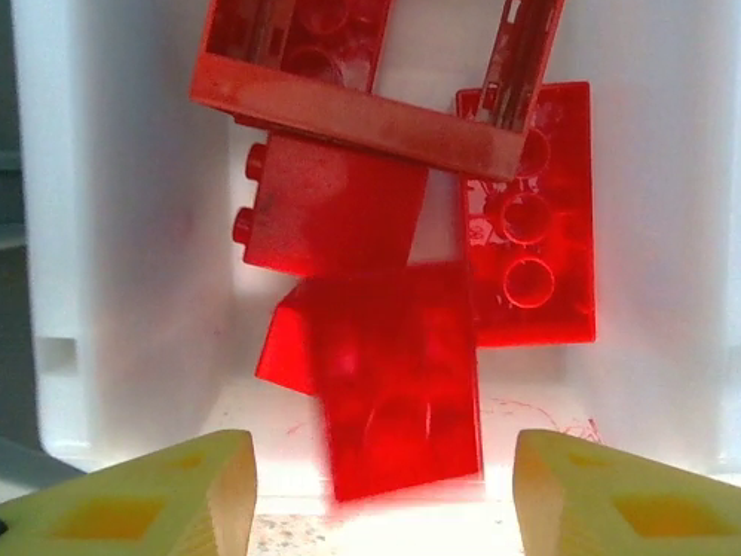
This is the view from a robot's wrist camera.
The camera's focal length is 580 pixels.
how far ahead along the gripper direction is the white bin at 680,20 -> approximately 4 cm
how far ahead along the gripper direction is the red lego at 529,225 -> approximately 6 cm
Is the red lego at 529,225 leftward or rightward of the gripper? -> right
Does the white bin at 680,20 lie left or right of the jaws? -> right
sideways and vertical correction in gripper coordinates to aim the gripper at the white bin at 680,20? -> right 5 cm / up 6 cm
